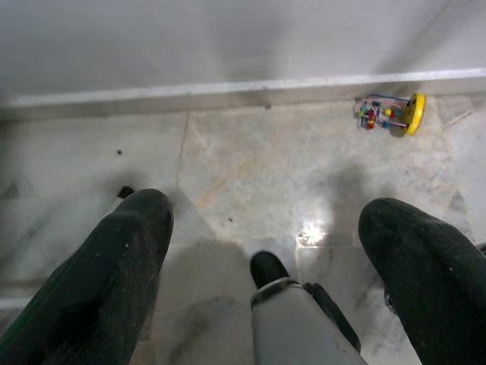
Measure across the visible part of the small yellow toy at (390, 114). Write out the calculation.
Real size: about 13.3 cm
Edges: (355, 114), (422, 114)
Size in the image = 422 - 355 = 67 px
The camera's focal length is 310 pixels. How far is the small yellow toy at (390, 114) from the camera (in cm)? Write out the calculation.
Distance = focal length * real size / size in the image = 310 * 13.3 / 67 = 61.5 cm
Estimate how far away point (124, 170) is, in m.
0.673
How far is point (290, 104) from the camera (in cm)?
68.5
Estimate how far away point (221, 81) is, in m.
0.596
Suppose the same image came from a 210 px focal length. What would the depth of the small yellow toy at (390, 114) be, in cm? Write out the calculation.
Distance = focal length * real size / size in the image = 210 * 13.3 / 67 = 41.7 cm
